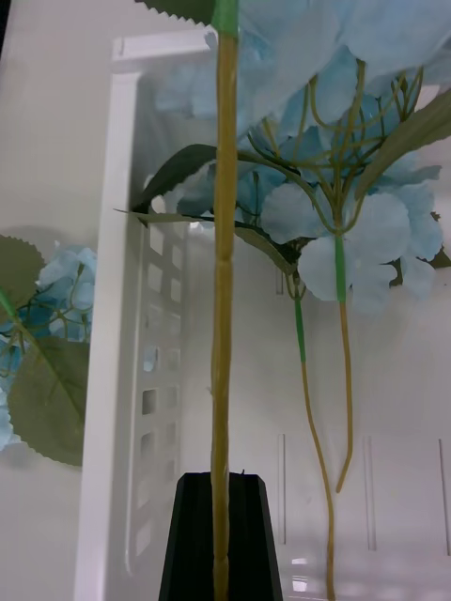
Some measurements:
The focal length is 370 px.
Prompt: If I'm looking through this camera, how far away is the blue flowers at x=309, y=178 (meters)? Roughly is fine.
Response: 0.19 m.

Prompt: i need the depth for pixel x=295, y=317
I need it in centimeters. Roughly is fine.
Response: 28 cm.

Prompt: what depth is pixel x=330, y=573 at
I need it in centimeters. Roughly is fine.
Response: 25 cm.

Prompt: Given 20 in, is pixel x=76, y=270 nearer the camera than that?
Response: Yes.

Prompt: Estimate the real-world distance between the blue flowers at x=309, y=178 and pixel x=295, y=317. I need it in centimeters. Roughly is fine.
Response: 12 cm.

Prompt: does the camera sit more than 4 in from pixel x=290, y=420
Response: Yes.

